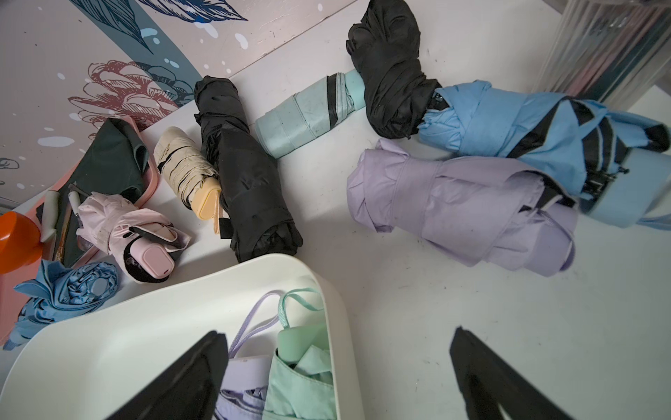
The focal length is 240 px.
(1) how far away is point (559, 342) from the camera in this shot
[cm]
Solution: About 17.4 cm
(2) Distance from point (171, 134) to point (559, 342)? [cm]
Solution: About 51.2 cm
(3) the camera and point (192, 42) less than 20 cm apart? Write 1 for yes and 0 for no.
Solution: 0
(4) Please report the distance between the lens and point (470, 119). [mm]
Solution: About 209 mm
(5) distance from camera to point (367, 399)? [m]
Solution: About 0.200 m
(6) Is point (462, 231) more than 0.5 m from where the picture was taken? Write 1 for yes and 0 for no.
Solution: 0
